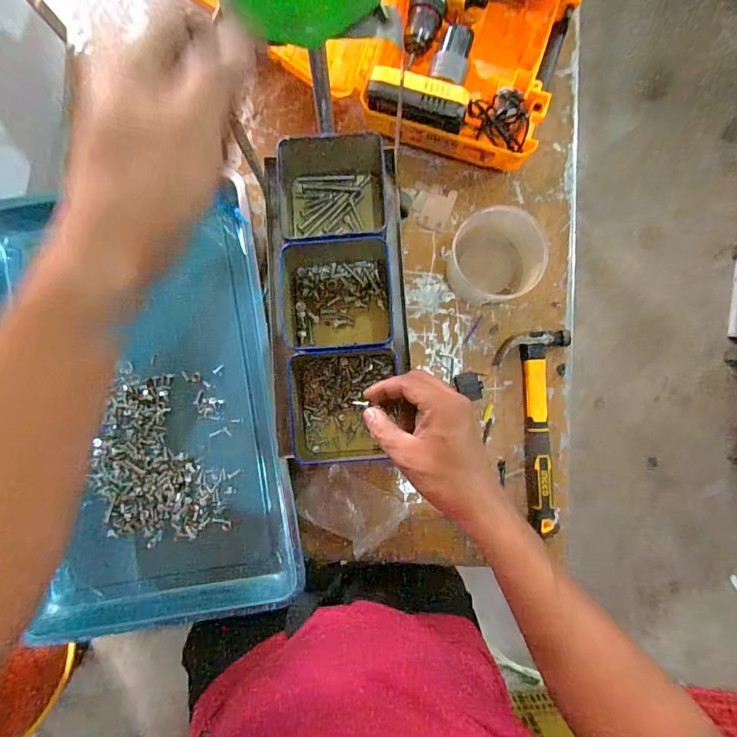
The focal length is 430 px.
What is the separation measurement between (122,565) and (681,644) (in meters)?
1.64

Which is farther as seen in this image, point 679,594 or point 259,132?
point 679,594

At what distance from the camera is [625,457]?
1594mm

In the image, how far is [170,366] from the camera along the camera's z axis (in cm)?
61.3

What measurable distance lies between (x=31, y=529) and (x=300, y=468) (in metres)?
0.37

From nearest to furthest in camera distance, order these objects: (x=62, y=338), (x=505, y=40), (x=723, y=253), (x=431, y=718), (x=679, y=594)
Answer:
(x=62, y=338), (x=431, y=718), (x=505, y=40), (x=679, y=594), (x=723, y=253)

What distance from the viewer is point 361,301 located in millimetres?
514

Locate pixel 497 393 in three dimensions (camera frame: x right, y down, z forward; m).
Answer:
(0.184, 0.036, 0.606)

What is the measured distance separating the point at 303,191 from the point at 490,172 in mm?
283

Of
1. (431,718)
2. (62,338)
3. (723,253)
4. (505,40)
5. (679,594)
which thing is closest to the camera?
(62,338)

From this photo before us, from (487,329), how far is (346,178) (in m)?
0.28

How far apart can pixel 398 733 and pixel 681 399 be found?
150.5 centimetres

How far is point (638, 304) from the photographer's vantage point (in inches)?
60.93

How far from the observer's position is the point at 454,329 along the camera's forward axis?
612mm

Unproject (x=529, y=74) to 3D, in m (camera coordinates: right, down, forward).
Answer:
(0.215, -0.395, 0.572)

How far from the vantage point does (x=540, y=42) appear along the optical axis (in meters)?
0.59

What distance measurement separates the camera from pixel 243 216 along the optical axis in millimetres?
574

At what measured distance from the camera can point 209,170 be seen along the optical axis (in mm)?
194

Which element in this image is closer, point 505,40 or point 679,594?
point 505,40

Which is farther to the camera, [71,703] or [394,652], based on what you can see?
[71,703]

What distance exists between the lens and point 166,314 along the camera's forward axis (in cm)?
61.5

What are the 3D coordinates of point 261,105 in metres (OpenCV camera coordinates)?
(-0.158, -0.392, 0.634)

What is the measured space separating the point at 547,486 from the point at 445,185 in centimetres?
44.8
